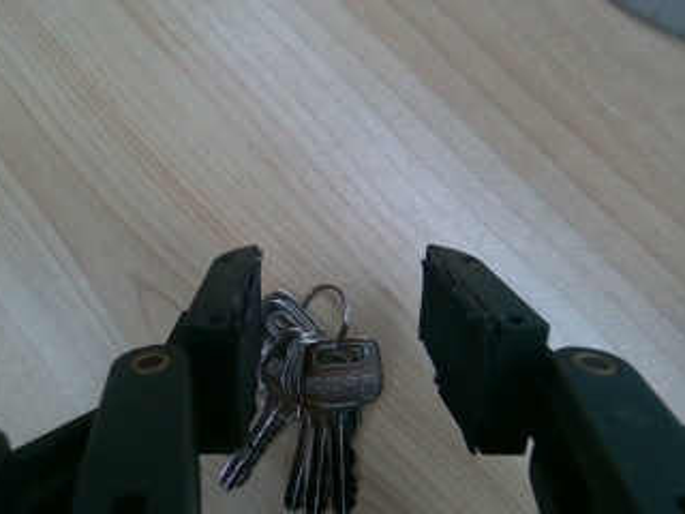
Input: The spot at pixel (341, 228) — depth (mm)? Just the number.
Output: 145
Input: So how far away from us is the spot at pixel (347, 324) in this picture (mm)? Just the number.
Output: 142
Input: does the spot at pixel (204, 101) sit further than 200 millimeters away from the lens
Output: Nope.
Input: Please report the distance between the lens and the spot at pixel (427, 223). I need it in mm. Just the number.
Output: 145
